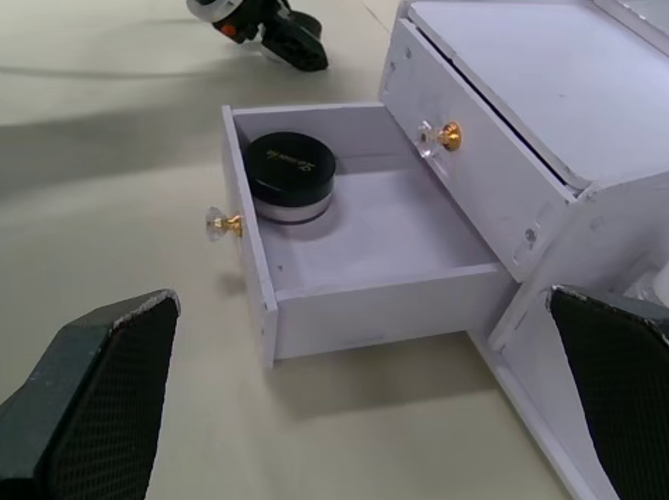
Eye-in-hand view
nearer item, point (564, 310) vs point (291, 388) = point (564, 310)
point (89, 67) observed depth (inches) = 17
point (291, 388) ↔ point (89, 67) distance (inches) = 12
